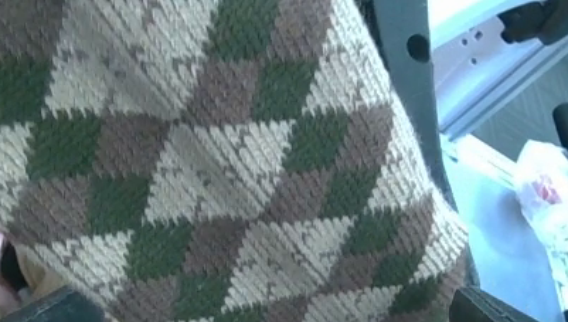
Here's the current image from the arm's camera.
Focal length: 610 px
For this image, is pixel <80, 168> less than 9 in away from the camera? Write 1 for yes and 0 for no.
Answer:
1
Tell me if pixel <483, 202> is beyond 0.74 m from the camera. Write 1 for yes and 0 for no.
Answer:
1
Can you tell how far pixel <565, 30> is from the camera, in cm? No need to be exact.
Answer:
48 cm
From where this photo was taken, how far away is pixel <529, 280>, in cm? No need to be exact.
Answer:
96 cm
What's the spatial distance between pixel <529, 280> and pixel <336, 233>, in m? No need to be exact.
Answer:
0.93 m
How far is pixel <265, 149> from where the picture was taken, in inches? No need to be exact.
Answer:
4 in
